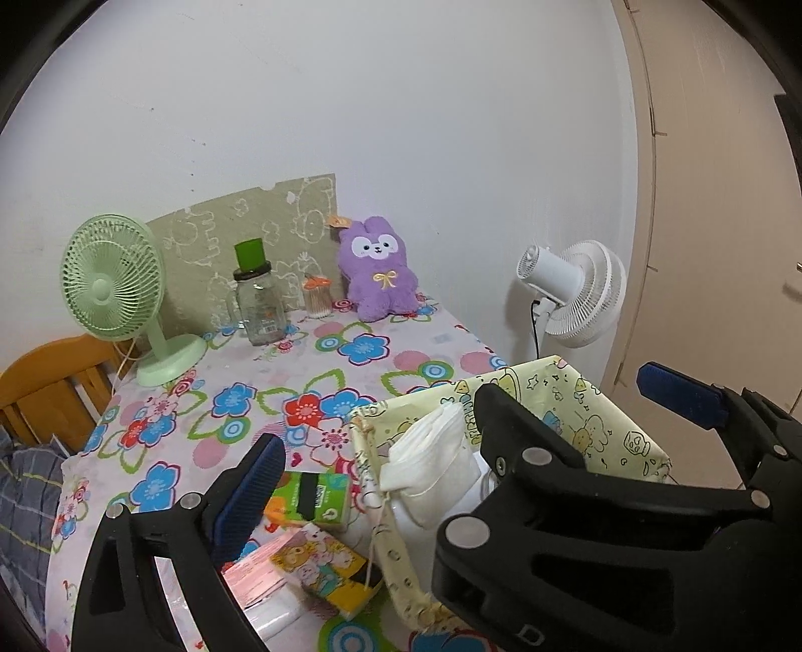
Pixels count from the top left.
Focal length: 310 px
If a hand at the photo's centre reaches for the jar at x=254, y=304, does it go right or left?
left

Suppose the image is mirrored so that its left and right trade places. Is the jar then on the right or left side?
right

